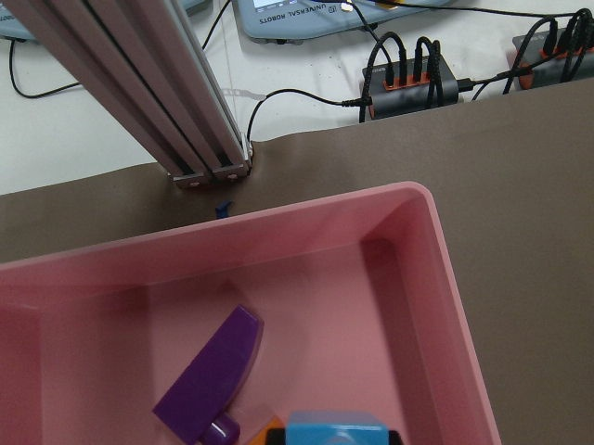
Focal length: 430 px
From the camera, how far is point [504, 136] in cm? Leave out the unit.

36.9

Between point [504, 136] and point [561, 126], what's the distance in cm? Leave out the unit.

5.0

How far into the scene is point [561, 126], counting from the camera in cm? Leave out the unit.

36.7

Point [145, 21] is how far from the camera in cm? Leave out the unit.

19.6

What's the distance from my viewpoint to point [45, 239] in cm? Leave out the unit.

37.9

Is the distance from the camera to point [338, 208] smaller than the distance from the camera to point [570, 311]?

yes

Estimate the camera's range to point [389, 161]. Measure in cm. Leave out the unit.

37.2

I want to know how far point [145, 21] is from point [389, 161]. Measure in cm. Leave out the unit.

23.4

